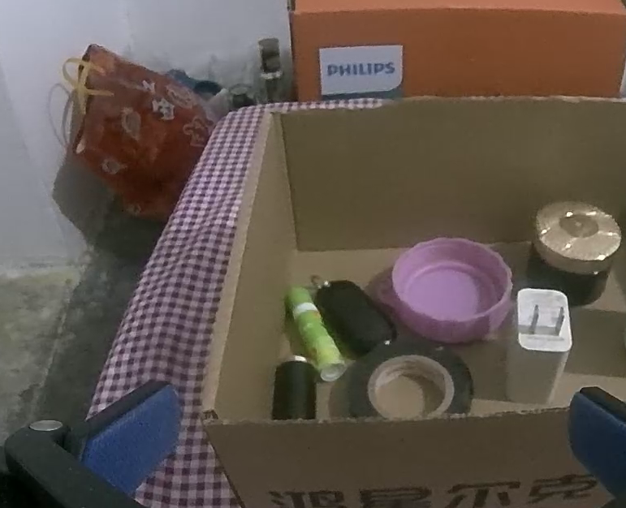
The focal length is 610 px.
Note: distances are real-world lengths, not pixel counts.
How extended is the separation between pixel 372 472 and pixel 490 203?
0.22 metres

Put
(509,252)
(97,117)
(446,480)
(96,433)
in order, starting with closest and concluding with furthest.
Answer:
1. (96,433)
2. (446,480)
3. (509,252)
4. (97,117)

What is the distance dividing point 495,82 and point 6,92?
0.76 m

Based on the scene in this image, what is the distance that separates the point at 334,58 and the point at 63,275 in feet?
2.36

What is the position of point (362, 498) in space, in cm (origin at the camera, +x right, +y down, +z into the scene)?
(1.8, 9.6, 22.4)

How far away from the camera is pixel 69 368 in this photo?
3.058 feet

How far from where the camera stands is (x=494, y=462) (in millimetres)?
204

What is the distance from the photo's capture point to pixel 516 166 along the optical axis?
1.174 ft

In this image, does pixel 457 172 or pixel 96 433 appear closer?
pixel 96 433

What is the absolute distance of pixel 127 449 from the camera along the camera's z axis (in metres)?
0.11

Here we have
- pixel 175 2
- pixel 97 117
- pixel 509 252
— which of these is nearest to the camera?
pixel 509 252

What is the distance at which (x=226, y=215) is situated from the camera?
1.474 ft

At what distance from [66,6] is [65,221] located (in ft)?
1.40

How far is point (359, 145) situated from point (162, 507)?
23.0 centimetres

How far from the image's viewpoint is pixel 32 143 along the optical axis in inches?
38.41

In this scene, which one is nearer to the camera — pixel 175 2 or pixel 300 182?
pixel 300 182

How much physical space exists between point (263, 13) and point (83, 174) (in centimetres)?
57.7

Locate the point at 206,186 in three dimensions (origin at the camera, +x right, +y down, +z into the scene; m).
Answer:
(-0.086, -0.054, 0.483)

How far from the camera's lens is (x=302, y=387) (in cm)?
30.6

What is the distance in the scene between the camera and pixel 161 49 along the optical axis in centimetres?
143.0

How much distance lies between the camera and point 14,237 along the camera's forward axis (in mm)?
1092

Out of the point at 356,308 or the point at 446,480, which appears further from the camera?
the point at 356,308

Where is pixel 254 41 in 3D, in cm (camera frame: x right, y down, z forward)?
(-14.9, -51.2, 140.9)
